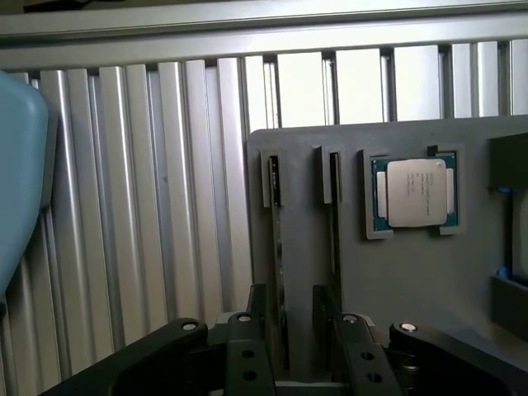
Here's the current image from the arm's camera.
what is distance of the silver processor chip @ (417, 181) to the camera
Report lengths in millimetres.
202mm

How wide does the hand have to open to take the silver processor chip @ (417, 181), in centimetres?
3.8cm

